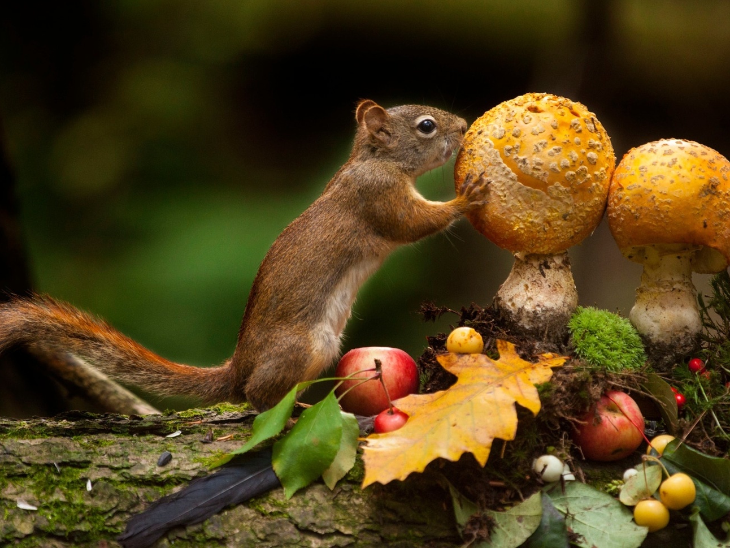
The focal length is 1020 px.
Q1. Let me know the depth of the yellow mushroom at <538, 199>.
A) 18.8 in
B) 9.6 in
A1. A) 18.8 in

Q2. What is the distance between the camera and the moss clump at <606, 340>?
A) 18.7 in
B) 9.6 in
A2. A) 18.7 in

Q3. Depth to the red apple at <373, 389>, please.
A) 33.4 in
B) 19.0 in
A3. B) 19.0 in

Q4. What's the depth to the squirrel at <280, 283>?
A) 7.6 in
B) 20.4 in
C) 12.4 in
D) 4.6 in
A4. B) 20.4 in

Q5. From the red apple at <373, 389>, how far is the yellow mushroom at <538, 199>?
A) 8.6 in
B) 4.7 in
C) 29.7 in
D) 16.0 in
A5. B) 4.7 in

Q6. Looking at this photo, is the spot at pixel <396, 457> or the spot at pixel <387, 240> farther from where the picture was taken?
A) the spot at pixel <387, 240>
B) the spot at pixel <396, 457>
A6. A) the spot at pixel <387, 240>

Q7. What is the depth value of the spot at pixel <370, 163>?
A) 22.2 in
B) 11.0 in
A7. A) 22.2 in

